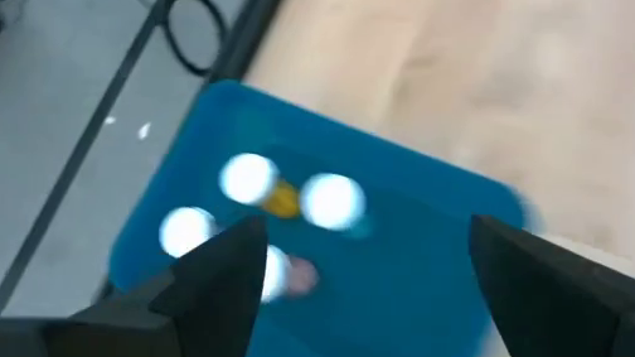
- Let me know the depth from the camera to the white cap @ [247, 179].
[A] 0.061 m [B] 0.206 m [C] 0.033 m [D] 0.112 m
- B
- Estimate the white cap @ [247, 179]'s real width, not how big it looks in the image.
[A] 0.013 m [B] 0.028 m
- B
